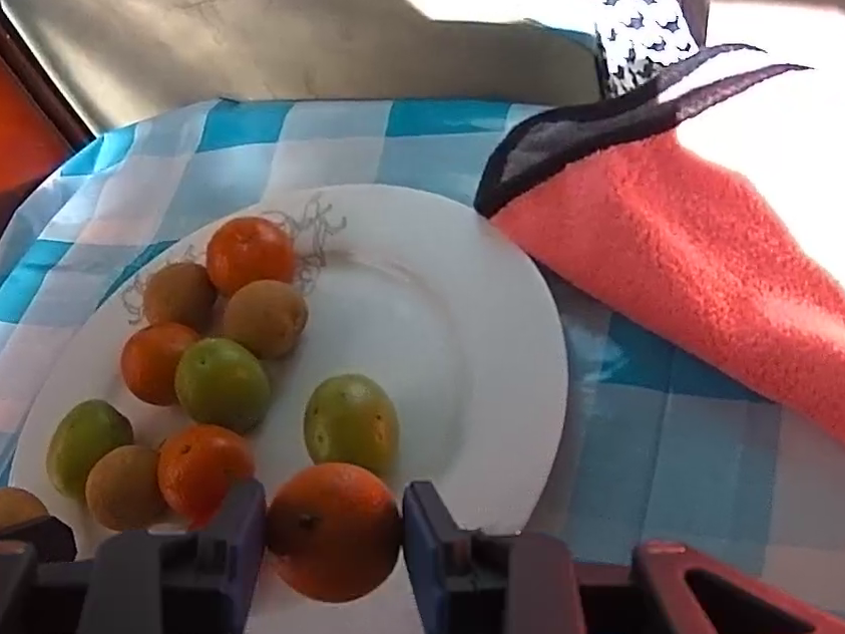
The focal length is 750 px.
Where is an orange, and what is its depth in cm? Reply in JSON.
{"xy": [336, 518], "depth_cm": 13.2}
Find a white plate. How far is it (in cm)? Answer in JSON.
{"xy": [425, 301], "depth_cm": 25.0}
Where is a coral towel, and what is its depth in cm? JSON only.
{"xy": [820, 247], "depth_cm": 17.6}
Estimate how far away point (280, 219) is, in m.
0.304
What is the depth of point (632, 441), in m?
0.194
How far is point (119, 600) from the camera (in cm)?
7.7
